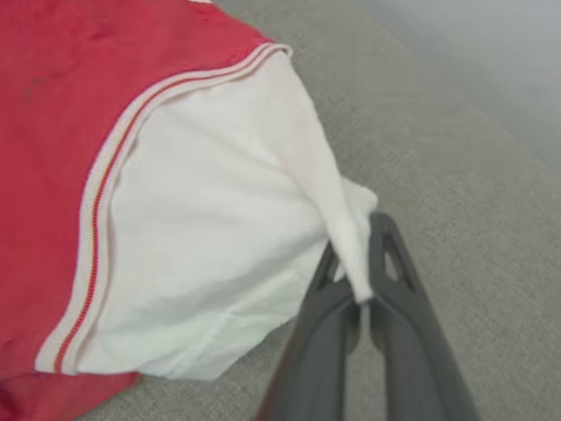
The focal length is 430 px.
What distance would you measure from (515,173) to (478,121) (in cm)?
4.8

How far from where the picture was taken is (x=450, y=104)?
0.30 metres

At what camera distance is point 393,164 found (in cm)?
26.5

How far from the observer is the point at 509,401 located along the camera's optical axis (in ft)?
0.71

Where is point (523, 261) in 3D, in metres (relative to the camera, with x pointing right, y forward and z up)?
(0.155, 0.249, -0.033)

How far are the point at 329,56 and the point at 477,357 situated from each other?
0.22 m

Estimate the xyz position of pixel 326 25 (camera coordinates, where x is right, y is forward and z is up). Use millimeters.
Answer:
(34, 311, 139)

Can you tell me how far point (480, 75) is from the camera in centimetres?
44.8

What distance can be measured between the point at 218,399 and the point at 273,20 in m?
0.25

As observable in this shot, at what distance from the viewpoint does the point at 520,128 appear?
17.99 inches

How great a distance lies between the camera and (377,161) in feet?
0.87

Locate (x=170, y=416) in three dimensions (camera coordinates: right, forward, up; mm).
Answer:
(-49, 205, -94)

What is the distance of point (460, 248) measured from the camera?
0.808ft

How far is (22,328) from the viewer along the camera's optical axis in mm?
208

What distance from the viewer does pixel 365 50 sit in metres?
0.31

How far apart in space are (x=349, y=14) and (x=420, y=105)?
0.10 metres

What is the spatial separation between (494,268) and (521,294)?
0.02 metres

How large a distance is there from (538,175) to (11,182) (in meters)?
0.33
